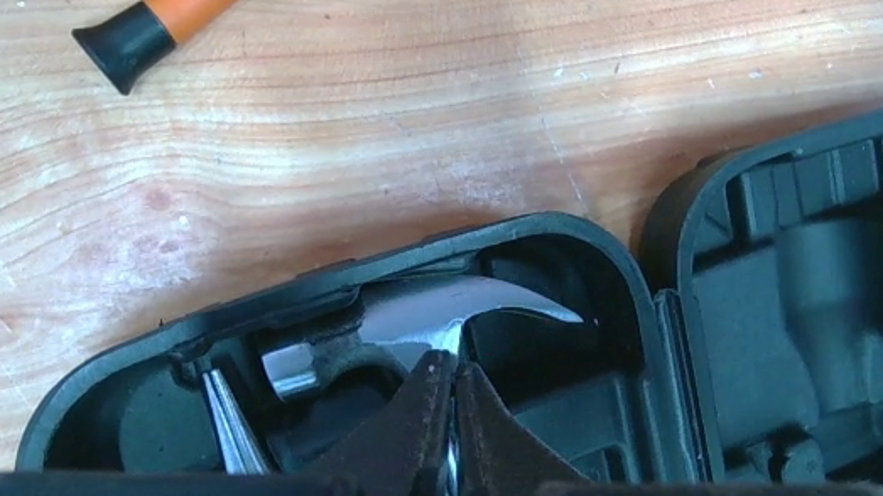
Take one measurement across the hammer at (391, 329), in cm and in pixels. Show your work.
Real size: about 6.4 cm
Edge pixels: (263, 359), (541, 295)
Size in pixels = sqrt((541 - 263)^2 + (359 - 295)^2) = 285 px
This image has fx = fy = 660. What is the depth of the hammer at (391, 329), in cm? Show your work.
Distance = focal length * real size / size in pixels = 660 * 6.4 / 285 = 14.8 cm
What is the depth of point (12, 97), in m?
0.145
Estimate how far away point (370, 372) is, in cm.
15.5
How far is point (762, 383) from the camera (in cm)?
19.2
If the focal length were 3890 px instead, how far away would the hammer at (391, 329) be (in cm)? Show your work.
Distance = focal length * real size / size in pixels = 3890 * 6.4 / 285 = 87.4 cm
